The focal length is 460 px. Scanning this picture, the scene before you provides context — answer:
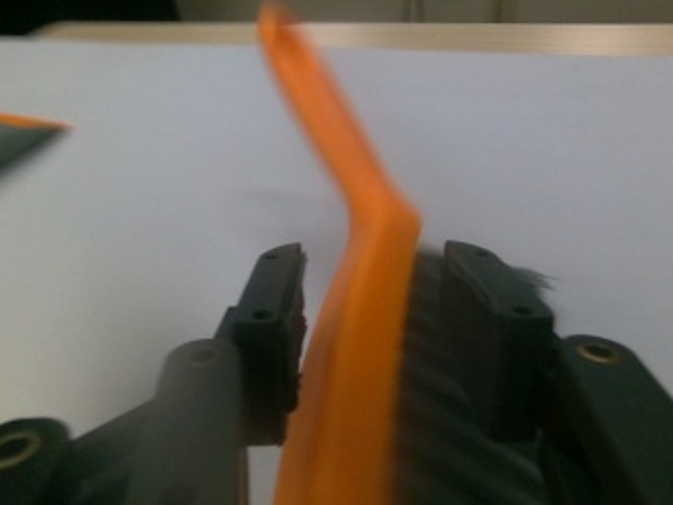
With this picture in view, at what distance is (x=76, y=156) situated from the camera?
0.939ft

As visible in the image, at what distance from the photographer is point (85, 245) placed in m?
0.225

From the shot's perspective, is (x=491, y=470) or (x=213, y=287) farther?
(x=213, y=287)

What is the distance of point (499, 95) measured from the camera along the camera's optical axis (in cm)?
27.3

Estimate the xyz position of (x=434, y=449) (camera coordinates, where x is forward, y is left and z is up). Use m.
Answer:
(0.128, -0.027, -0.055)

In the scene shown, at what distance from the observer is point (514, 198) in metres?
0.211

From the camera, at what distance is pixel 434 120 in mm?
264

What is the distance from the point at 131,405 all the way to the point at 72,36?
0.480m

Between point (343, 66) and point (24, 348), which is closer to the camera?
point (24, 348)

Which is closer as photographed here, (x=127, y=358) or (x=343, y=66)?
(x=127, y=358)

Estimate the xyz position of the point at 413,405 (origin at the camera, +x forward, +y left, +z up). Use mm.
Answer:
(144, -24, -48)

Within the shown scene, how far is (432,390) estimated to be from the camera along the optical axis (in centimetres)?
14.8

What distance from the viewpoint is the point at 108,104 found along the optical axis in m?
0.333

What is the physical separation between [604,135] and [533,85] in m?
0.063

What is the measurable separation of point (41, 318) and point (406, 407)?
0.521 ft

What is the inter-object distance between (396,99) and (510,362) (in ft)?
0.791

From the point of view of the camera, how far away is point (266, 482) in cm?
13.5
